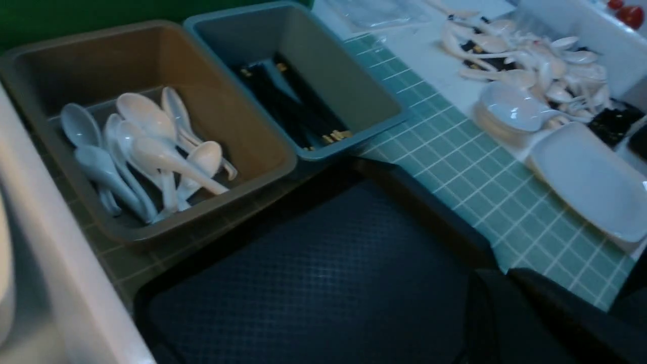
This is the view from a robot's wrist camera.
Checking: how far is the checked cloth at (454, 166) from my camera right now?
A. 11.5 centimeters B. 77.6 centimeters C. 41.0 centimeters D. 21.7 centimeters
B
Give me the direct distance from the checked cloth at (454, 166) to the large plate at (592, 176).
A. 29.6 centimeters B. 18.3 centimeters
A
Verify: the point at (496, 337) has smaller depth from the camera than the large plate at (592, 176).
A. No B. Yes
B
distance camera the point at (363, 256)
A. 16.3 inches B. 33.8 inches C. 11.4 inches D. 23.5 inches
D
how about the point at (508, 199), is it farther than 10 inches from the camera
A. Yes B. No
A
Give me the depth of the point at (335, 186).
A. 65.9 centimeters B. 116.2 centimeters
A
